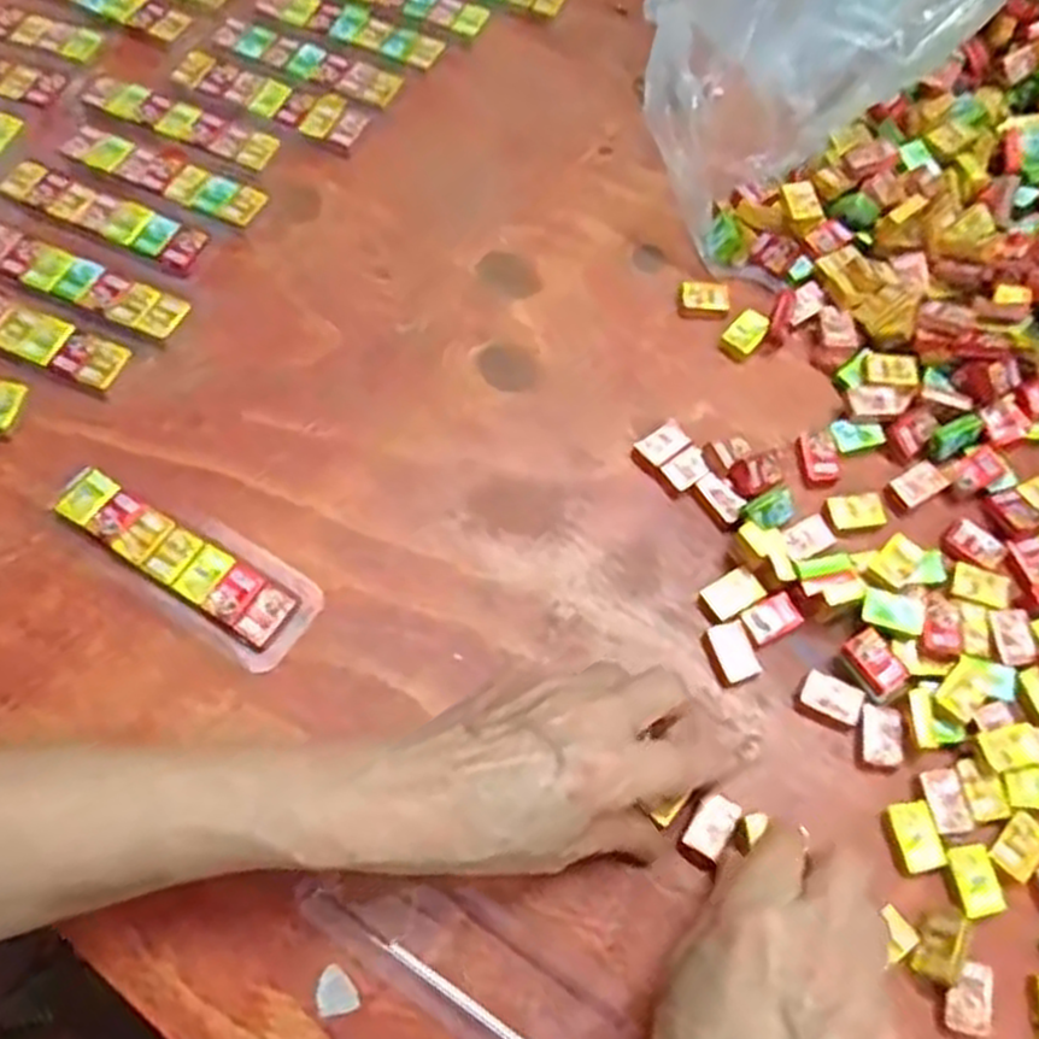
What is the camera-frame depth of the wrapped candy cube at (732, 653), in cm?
41.1
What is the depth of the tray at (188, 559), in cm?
41.9
